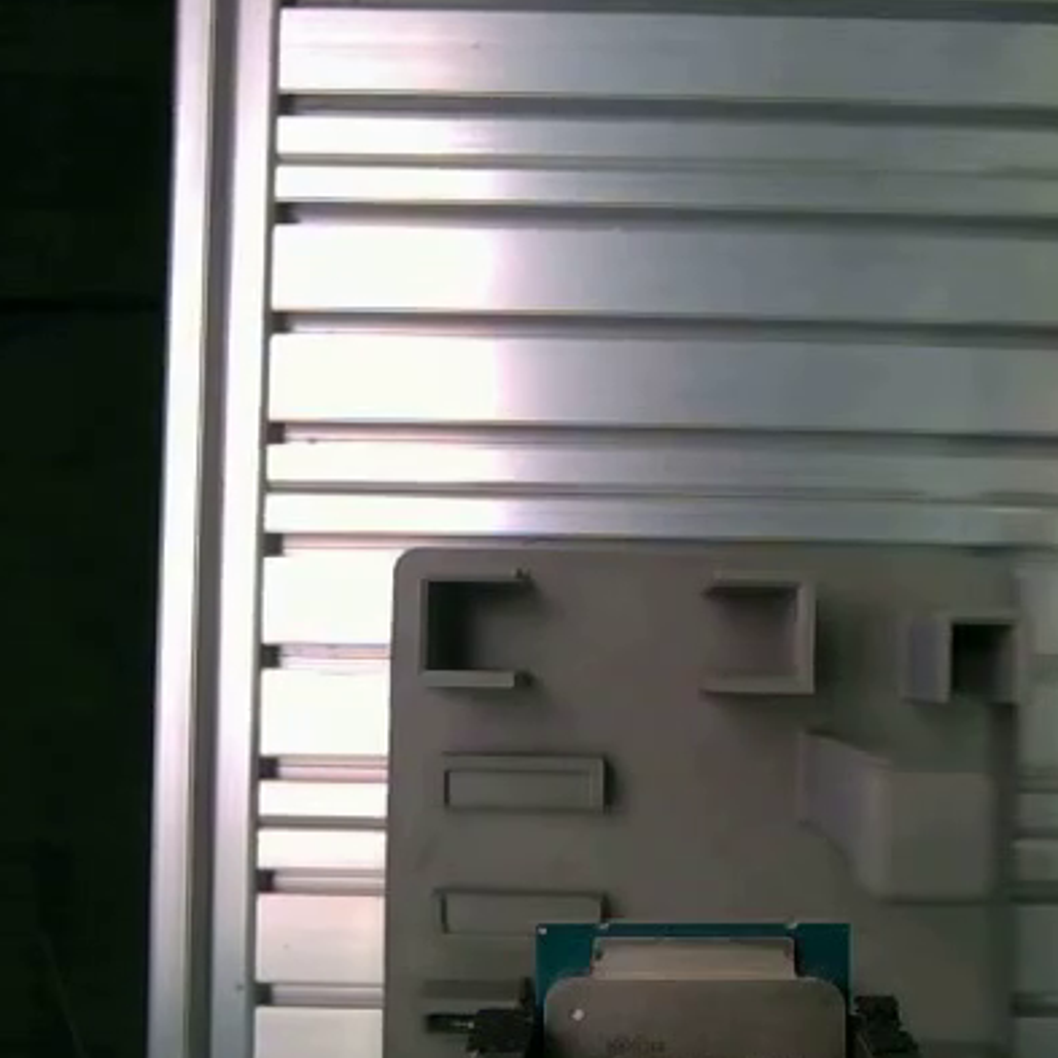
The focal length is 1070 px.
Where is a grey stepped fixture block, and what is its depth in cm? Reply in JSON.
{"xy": [916, 830], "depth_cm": 23.2}
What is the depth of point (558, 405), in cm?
38.2
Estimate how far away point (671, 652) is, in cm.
37.3
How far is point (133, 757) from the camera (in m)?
1.224
